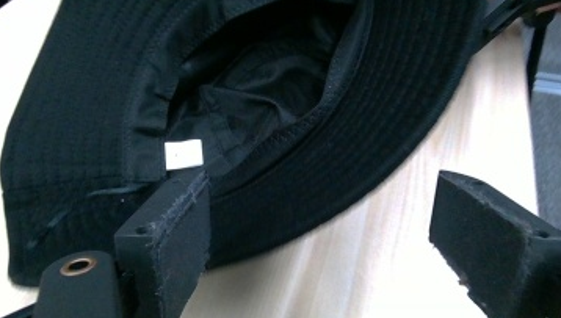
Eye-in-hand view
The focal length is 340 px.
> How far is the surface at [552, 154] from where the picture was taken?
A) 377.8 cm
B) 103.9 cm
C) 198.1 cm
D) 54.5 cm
B
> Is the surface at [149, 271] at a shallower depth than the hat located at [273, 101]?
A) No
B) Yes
B
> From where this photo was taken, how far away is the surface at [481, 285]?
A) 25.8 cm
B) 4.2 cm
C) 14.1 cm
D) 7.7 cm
D
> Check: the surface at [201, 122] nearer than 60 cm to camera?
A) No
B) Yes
B
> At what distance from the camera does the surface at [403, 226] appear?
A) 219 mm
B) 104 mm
A
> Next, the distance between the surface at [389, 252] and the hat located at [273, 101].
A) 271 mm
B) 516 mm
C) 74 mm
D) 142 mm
D
